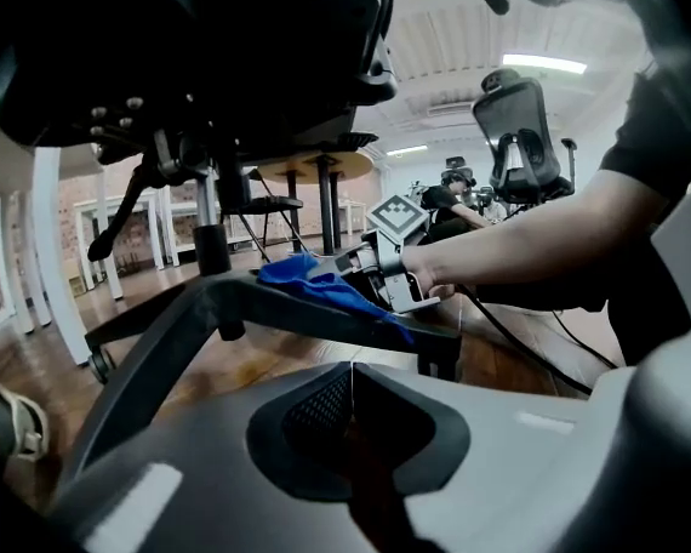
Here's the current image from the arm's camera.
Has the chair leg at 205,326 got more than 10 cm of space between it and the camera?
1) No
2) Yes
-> 2) Yes
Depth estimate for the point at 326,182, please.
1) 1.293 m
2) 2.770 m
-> 1) 1.293 m
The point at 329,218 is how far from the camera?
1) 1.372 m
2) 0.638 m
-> 1) 1.372 m
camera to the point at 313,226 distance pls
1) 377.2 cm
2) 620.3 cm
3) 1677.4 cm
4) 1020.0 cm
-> 1) 377.2 cm
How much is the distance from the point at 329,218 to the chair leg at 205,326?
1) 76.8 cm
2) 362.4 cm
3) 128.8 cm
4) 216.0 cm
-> 3) 128.8 cm
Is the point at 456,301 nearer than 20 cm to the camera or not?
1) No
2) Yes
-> 1) No
